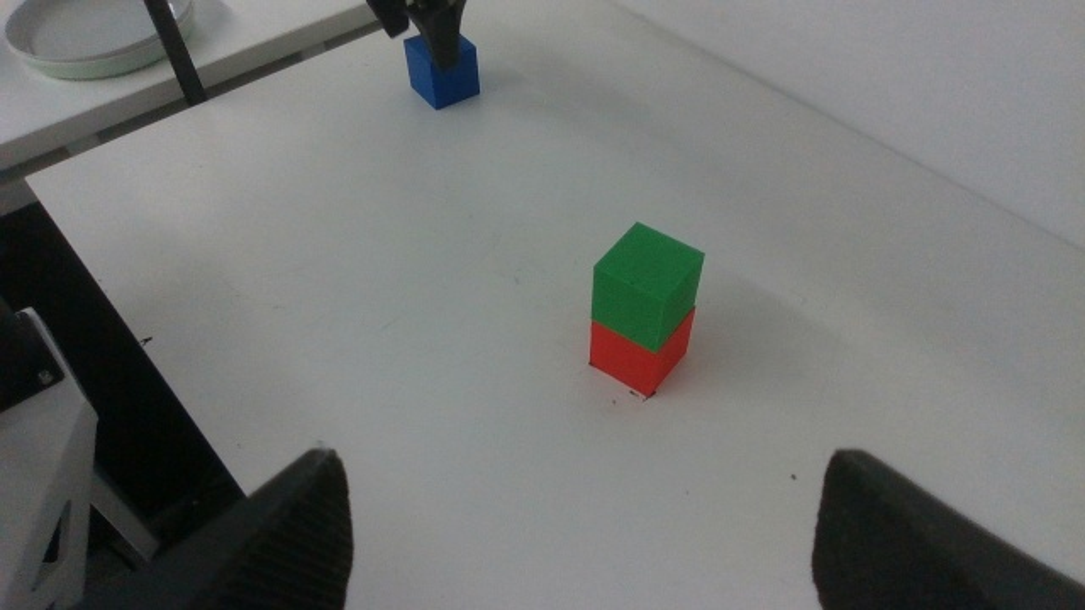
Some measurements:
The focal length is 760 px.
true width of the green cube: 6.7 cm
nearer the camera, the dark pole at x=190, y=78 or the green cube: The green cube
the white dish camera depth: 80.2 cm
